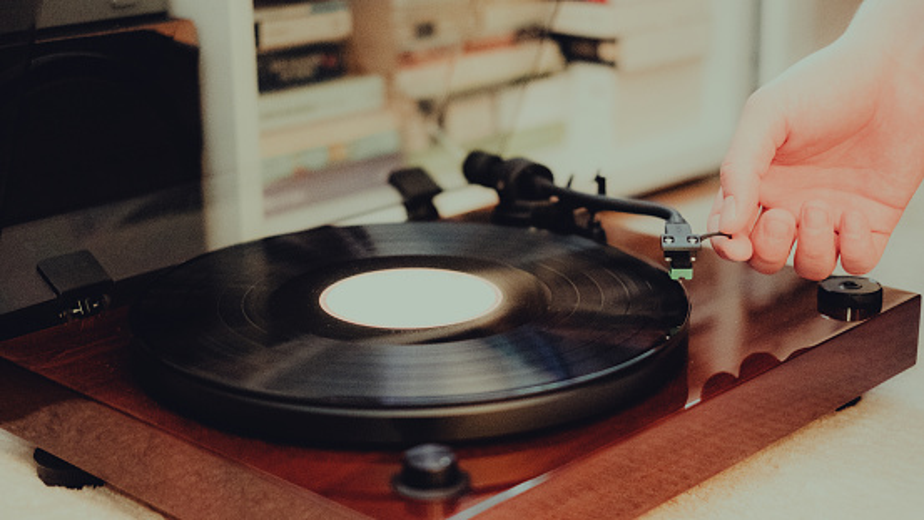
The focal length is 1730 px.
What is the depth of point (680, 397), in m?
0.918
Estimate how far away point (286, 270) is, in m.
1.050
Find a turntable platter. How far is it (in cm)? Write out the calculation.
Position in the image: (408, 363)
Edge pixels: (137, 338), (684, 323)
Apparent size = sqrt((684 - 137)^2 + (338 - 323)^2) = 547 px
Real size: about 29.5 cm
Distance from the camera = focal length * real size / apparent size = 1730 * 29.5 / 547 = 93.3 cm
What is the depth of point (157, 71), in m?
1.147
